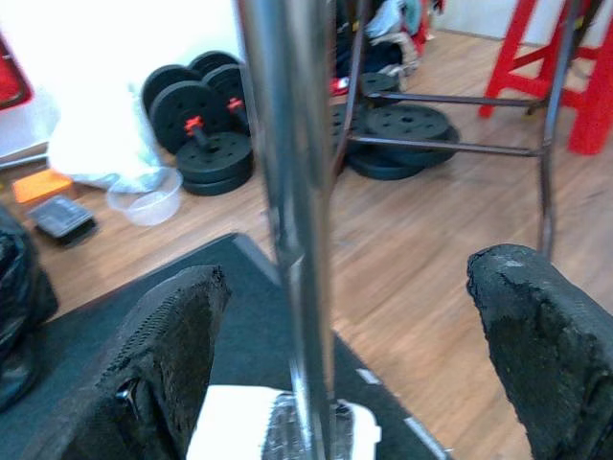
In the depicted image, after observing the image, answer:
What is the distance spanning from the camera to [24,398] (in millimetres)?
586

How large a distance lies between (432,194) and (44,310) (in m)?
0.79

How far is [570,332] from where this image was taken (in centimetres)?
6.3

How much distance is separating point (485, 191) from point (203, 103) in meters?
0.73

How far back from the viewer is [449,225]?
31.84 inches

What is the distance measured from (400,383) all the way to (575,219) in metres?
0.52

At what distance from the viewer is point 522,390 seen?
0.258 feet

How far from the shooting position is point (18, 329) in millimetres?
577

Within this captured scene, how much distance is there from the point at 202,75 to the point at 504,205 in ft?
2.94

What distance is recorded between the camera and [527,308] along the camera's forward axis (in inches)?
2.94

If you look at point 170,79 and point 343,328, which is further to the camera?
point 170,79

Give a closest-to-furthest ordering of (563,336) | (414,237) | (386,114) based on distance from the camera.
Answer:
(563,336)
(414,237)
(386,114)

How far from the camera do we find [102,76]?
94.9 centimetres

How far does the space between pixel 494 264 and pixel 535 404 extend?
0.097 feet

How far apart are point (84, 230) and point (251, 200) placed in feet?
1.26

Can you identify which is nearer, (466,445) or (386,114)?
(466,445)

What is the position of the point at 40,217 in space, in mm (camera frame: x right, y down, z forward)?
(-614, -24, 895)

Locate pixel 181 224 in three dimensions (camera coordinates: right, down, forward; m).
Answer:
(-0.286, -0.005, 0.887)

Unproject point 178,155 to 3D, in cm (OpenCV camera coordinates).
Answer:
(-32.6, -18.1, 98.7)

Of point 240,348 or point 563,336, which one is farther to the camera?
point 240,348

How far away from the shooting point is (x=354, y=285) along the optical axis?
0.72 m

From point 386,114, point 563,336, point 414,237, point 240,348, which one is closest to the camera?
point 563,336

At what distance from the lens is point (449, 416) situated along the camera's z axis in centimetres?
52.9
